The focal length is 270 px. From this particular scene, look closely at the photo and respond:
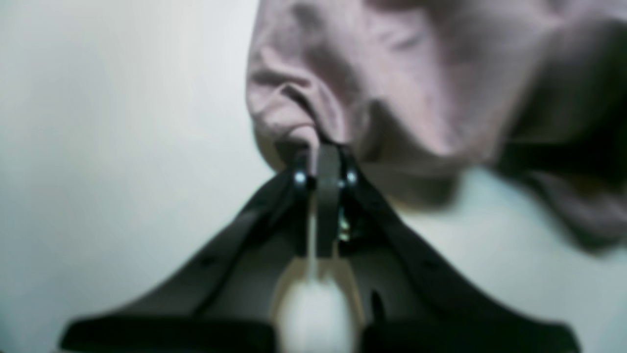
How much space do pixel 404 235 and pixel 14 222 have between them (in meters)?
0.189

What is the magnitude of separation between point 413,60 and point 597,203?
111 millimetres

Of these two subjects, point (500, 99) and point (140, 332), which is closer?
point (140, 332)

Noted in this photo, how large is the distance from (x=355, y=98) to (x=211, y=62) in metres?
0.081

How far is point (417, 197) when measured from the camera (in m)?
0.129

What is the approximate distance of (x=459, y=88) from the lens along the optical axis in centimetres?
11.3

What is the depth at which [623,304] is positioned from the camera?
0.120 meters

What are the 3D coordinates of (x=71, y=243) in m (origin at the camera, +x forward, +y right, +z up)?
(0.130, -0.123, -0.032)

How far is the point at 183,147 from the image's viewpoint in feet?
0.437

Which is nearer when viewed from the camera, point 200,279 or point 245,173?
point 200,279

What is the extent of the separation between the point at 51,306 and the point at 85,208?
50mm

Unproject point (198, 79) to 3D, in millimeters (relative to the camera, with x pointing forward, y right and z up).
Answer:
(137, -62, 52)

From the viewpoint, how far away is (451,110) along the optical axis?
114 millimetres

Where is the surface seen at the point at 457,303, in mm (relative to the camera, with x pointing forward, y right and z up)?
(52, 27, -25)

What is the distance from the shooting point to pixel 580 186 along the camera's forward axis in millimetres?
127

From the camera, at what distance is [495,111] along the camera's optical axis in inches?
4.10

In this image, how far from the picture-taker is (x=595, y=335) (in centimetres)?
11.8

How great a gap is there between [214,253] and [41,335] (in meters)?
0.141

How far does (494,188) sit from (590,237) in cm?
5.0

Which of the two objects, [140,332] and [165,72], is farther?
[165,72]

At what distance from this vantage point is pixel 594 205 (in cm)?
12.4
